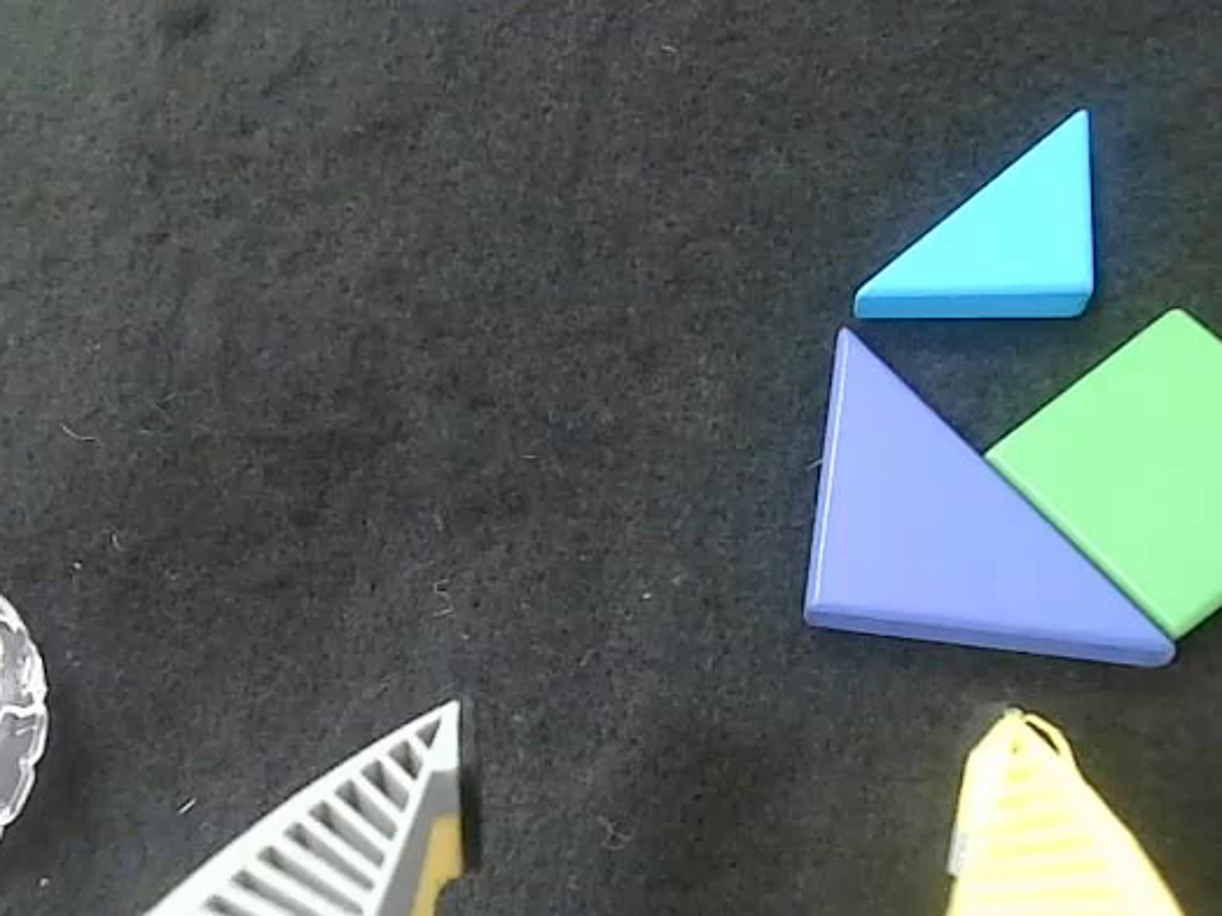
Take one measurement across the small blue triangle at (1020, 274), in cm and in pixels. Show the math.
Physical size ≈ 2.2 cm
Edges: (964, 205), (1056, 317)
Size in the image = √((1056 - 964)² + (317 - 205)²) = 145 px
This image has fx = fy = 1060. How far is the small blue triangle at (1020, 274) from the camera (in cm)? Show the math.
Distance from the camera = focal length × physical size / size in the image = 1060 × 2.2 / 145 = 16.1 cm
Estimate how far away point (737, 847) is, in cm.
14.9
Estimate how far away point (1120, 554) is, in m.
0.14
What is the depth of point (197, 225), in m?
0.21
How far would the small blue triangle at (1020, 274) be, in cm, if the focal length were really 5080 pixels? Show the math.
Distance from the camera = focal length × physical size / size in the image = 5080 × 2.2 / 145 = 77.1 cm
